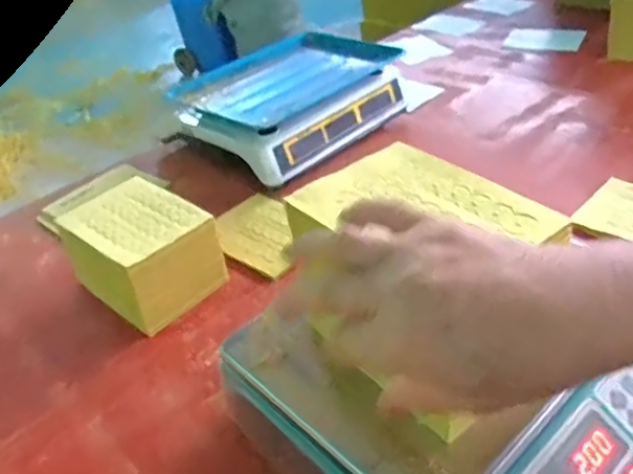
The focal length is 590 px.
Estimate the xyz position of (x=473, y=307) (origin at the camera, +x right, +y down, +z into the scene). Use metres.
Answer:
(0.066, 0.029, 0.247)

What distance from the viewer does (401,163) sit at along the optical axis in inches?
17.84

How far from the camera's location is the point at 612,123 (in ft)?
2.882

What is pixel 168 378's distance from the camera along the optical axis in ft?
1.931

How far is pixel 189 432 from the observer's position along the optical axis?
1.768 ft

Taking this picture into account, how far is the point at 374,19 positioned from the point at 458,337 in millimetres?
2507

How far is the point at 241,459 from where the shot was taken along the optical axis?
20.12 inches

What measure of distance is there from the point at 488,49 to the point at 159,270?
86.2 cm

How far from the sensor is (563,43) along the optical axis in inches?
44.63

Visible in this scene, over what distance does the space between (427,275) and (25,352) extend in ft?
1.757

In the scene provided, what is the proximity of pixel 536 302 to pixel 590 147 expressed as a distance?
711mm

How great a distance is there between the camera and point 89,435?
547 mm

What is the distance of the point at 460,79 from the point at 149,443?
2.749 feet

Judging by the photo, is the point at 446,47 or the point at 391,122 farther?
the point at 446,47

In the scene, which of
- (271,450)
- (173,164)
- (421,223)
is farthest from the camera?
(173,164)

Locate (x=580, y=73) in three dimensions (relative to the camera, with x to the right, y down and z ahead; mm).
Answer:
(476, -295, 1064)

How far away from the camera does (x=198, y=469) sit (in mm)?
511

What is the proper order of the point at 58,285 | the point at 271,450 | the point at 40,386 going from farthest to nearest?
1. the point at 58,285
2. the point at 40,386
3. the point at 271,450

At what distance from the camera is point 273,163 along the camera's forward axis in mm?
813

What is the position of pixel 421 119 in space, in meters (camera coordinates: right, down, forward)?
(0.170, -0.191, 0.961)

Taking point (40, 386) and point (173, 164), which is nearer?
point (40, 386)

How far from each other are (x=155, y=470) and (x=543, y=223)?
0.381 m

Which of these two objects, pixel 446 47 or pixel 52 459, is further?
pixel 446 47
